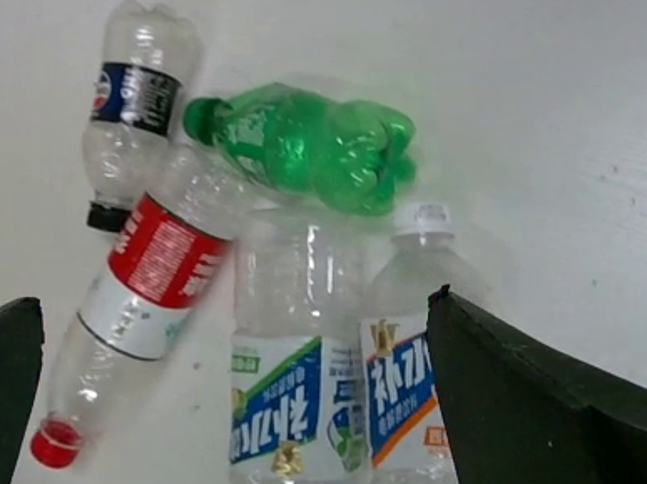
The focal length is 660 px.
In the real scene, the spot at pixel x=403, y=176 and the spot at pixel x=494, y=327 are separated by 250 mm, point to point.
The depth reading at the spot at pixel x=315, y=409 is 328 mm.
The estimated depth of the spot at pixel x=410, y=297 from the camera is 316 mm.
